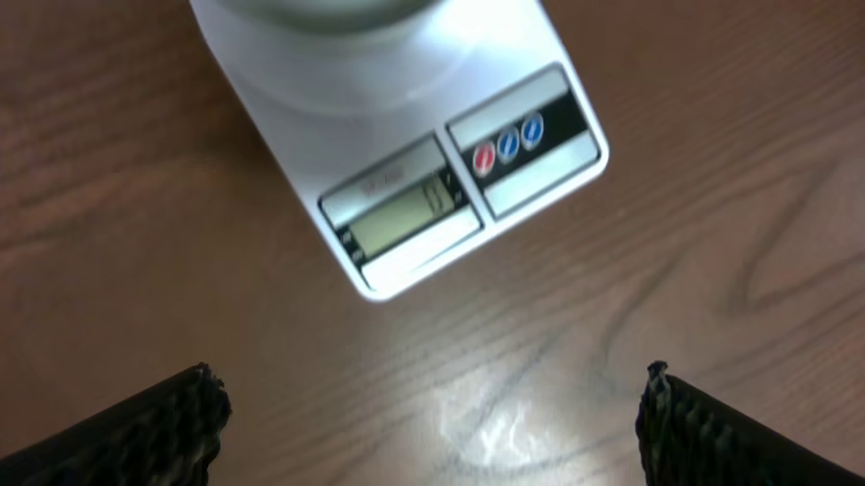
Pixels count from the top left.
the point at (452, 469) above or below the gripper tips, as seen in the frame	below
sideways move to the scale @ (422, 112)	left 6 mm
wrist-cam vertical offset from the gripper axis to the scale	up 35 mm
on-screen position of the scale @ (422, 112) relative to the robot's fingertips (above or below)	above
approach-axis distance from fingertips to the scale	151 mm
